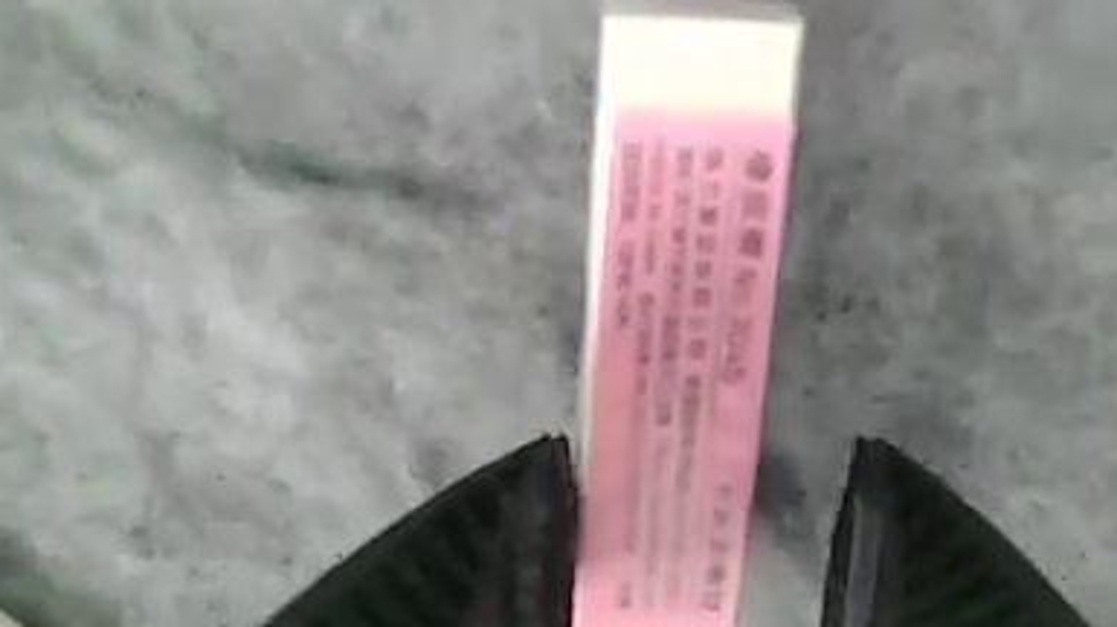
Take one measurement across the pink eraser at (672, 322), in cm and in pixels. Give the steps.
True size ≈ 1.6 cm
Endpoints: (587, 317), (769, 329)
Size in the image = √((769 − 587)² + (329 − 317)²) = 182 px
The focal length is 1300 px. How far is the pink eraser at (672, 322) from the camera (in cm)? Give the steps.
Depth = focal length × true size / size in the image = 1300 × 1.6 / 182 = 11.4 cm
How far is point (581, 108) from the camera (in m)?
0.12
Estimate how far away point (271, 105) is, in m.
0.12
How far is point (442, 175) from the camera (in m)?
0.12
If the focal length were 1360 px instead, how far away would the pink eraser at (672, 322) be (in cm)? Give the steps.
Depth = focal length × true size / size in the image = 1360 × 1.6 / 182 = 12.0 cm
